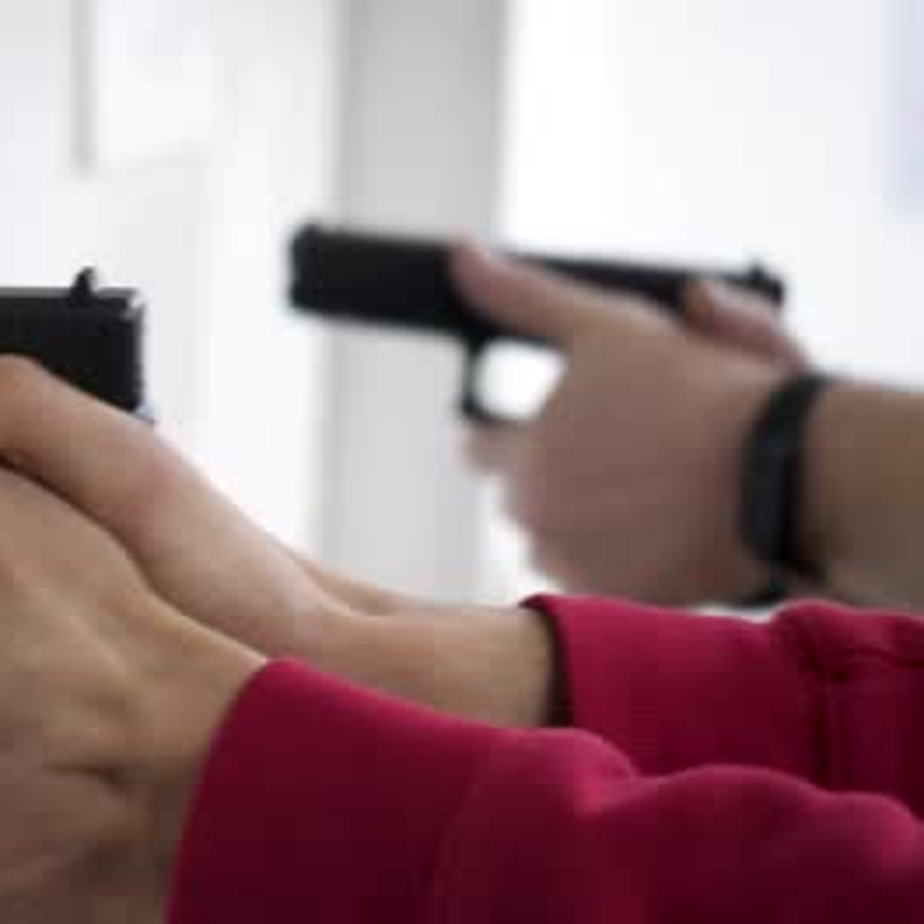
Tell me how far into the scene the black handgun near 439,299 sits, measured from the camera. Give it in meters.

Roughly 1.026 meters.

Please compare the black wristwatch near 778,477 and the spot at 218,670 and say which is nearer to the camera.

Should be the spot at 218,670.

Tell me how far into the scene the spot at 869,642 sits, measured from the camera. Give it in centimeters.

It's about 64.1 centimeters away.

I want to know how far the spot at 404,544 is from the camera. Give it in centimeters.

Maybe 130.2 centimeters.

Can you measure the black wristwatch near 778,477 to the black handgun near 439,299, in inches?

Estimated: 5.6 inches.

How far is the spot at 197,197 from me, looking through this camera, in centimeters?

105.8 centimeters.

